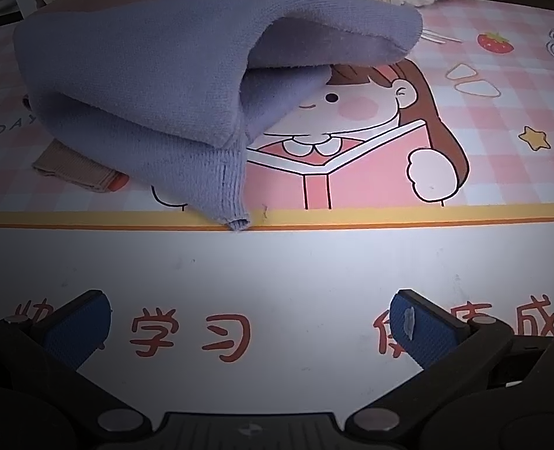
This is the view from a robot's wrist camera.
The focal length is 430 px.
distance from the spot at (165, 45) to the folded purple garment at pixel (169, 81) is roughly 24 millimetres
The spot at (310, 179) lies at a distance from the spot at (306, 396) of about 130 millimetres.
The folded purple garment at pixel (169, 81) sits 223 millimetres from the camera.
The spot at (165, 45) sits 224 millimetres from the camera.
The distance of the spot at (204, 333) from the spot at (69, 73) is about 172 millimetres.
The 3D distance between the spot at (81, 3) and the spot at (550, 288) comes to 408 millimetres.
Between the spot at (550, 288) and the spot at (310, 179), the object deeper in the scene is the spot at (310, 179).
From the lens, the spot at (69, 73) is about 231 millimetres away.
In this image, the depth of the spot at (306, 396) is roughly 184 millimetres.
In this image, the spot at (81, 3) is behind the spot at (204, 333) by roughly 109 millimetres.
